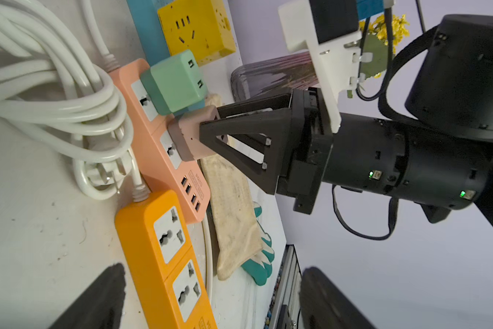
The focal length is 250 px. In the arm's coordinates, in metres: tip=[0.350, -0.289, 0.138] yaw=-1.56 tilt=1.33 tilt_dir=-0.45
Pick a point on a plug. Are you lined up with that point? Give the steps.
Plug: pixel (188, 139)
Spot straight below the gripper: (36, 294)
Offset right in the picture ~ 0.065 m
Offset up in the picture ~ 0.122 m
Picture right, in the arm's axes = (cos(yaw), sin(yaw)) = (cos(-1.56), sin(-1.56)) = (0.011, -1.000)
Picture up, in the arm's axes = (-sin(yaw), cos(yaw)) = (1.000, 0.011)
Move = offset right * picture right + offset up * picture up = 0.065 * (0.011, -1.000) + 0.122 * (1.000, 0.011) = (0.123, -0.064) m
Goal = tip + move = (0.350, -0.289) + (0.123, -0.064) = (0.473, -0.353) m
Length of the move = sqrt(0.123**2 + (-0.064)**2) = 0.139 m
Lined up (within 0.02 m)? 0.139 >= 0.02, so no
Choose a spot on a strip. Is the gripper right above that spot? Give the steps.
Strip: pixel (152, 153)
Spot straight below the gripper: (36, 294)
Offset right in the picture ~ 0.045 m
Offset up in the picture ~ 0.105 m
Picture right, in the arm's axes = (cos(yaw), sin(yaw)) = (cos(-1.56), sin(-1.56)) = (0.011, -1.000)
Picture up, in the arm's axes = (-sin(yaw), cos(yaw)) = (1.000, 0.011)
Move = offset right * picture right + offset up * picture up = 0.045 * (0.011, -1.000) + 0.105 * (1.000, 0.011) = (0.105, -0.044) m
Goal = tip + move = (0.350, -0.289) + (0.105, -0.044) = (0.455, -0.333) m
Length of the move = sqrt(0.105**2 + (-0.044)**2) = 0.114 m
Lined up (within 0.02 m)? 0.114 >= 0.02, so no
